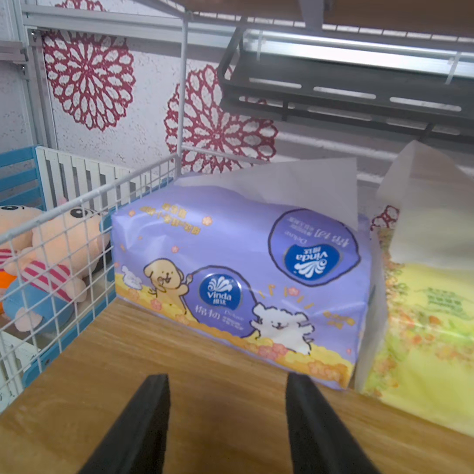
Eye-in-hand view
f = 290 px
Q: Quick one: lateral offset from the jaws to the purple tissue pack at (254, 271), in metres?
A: right: 0.013 metres
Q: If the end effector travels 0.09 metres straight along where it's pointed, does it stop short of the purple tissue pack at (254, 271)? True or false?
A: false
